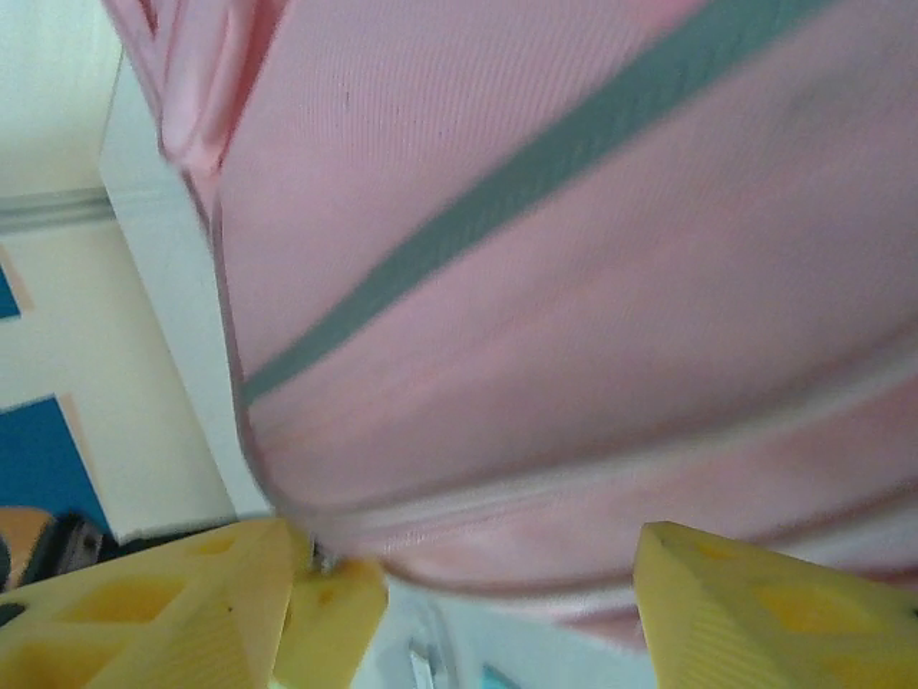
distance left right from fingers to the bag at <565, 264>, in mm?
Right 25 millimetres.
How far forward until the jaws are level with the bag at <565, 264>, in mm?
Approx. 63 millimetres.
If the gripper moves 40 millimetres in the direction it points, is it still short of the strap at <732, 29>, or not?
Yes.
left or right of the jaws: the strap at <732, 29>
Right.
